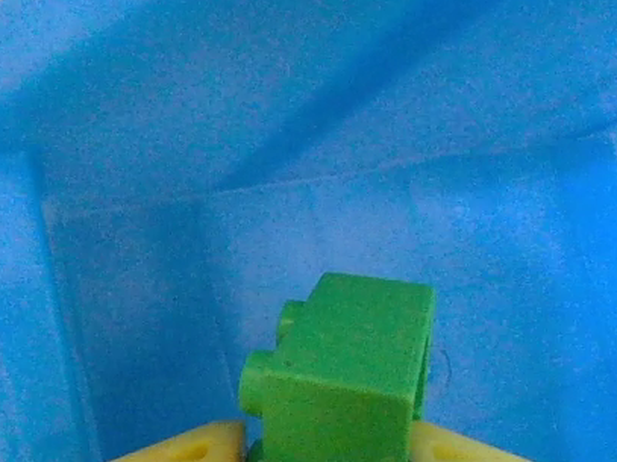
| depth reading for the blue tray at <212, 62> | 7.9 cm. |
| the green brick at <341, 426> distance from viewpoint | 7.5 cm. |
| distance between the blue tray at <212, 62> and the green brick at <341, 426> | 5.0 cm. |
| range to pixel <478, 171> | 19.4 cm. |
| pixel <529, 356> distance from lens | 19.0 cm. |
